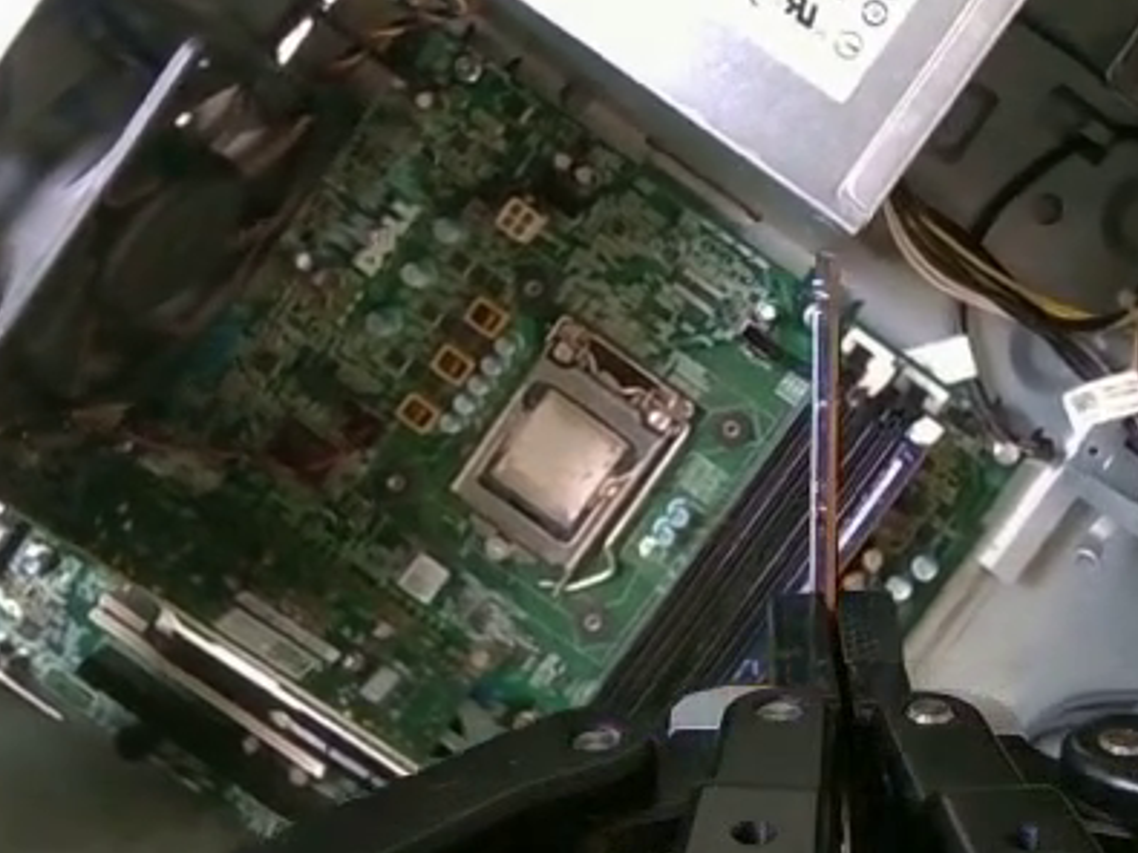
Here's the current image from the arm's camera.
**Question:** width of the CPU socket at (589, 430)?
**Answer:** 5.0cm.

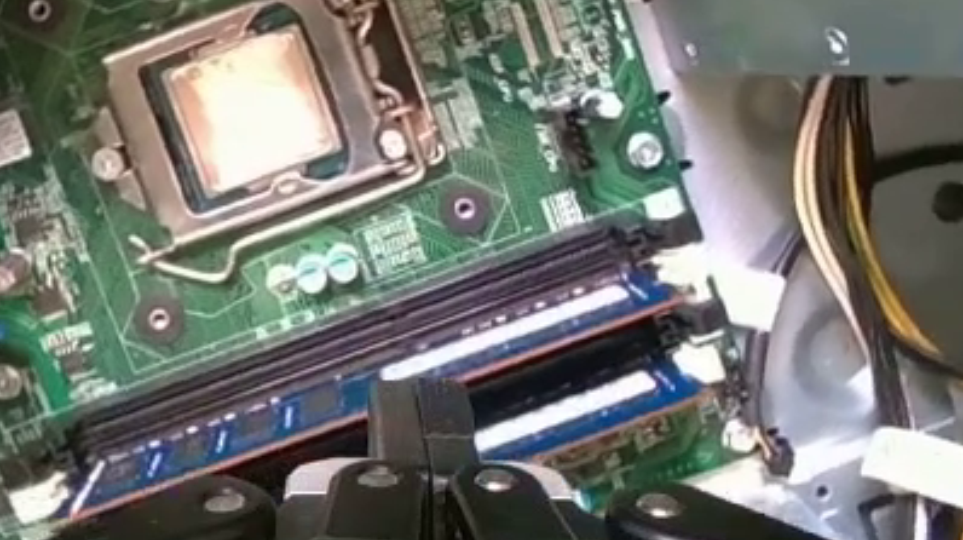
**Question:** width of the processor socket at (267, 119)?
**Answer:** 5.1cm.

